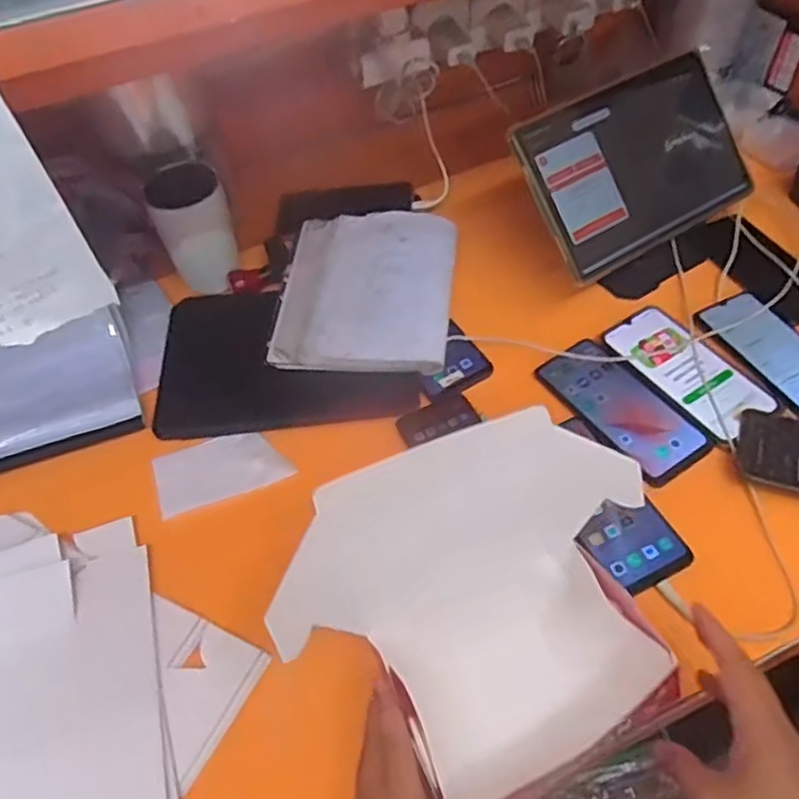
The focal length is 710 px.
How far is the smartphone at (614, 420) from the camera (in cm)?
66.2
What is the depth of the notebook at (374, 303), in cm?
74.4
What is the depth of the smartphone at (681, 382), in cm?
67.8
